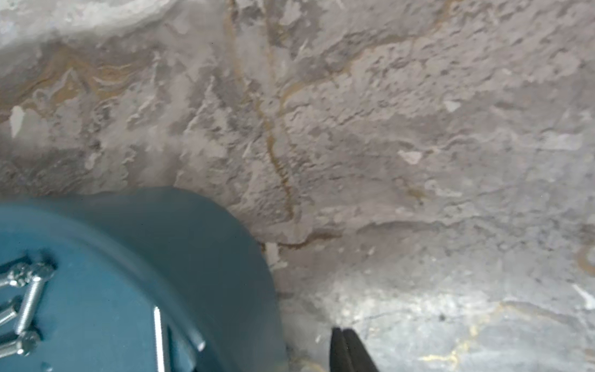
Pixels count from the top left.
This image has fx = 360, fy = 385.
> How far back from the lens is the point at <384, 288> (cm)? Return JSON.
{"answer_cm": 13.2}
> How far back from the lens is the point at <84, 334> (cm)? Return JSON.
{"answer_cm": 15.2}
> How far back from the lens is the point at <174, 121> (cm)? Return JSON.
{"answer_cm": 13.4}
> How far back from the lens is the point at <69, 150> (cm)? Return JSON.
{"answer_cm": 14.5}
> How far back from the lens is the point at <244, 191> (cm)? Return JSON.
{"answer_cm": 13.4}
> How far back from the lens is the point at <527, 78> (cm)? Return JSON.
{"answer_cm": 10.9}
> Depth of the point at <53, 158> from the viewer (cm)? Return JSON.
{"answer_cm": 14.8}
